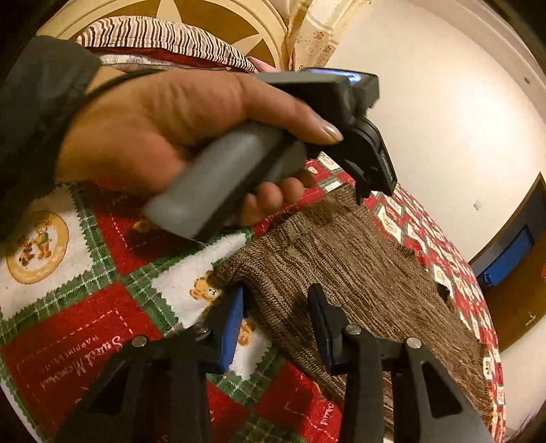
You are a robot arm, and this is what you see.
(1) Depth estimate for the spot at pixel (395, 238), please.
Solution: The camera is 34.7 centimeters from the spot at pixel (395, 238).
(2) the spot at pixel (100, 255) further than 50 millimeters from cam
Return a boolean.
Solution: true
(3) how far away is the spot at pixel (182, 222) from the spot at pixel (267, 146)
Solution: I get 5.4 centimeters.
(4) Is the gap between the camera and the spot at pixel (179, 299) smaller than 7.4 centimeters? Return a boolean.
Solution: false
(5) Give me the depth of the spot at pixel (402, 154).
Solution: 157.6 centimeters or so.
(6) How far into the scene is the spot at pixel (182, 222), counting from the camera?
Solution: Looks like 8.1 centimeters.
